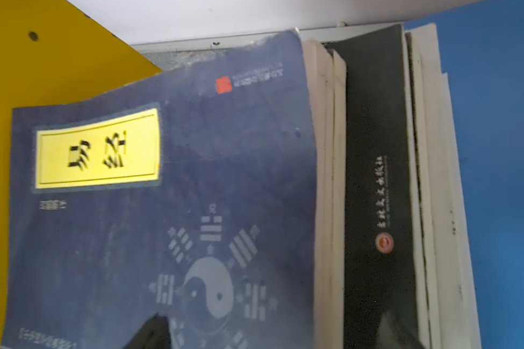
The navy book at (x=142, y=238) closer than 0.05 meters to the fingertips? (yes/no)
No
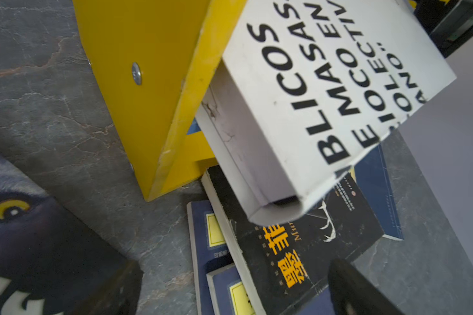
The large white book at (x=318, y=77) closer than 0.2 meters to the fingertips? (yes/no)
Yes
